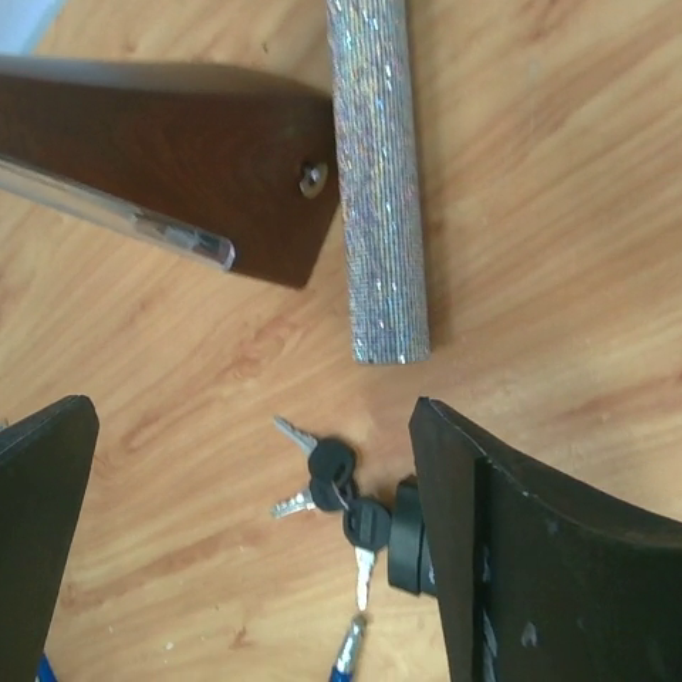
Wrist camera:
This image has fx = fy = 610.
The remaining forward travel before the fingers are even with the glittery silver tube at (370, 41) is 208mm.
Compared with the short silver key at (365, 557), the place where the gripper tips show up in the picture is higher.
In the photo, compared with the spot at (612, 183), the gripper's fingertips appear lower.
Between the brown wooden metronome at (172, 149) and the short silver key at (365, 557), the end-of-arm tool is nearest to the brown wooden metronome.
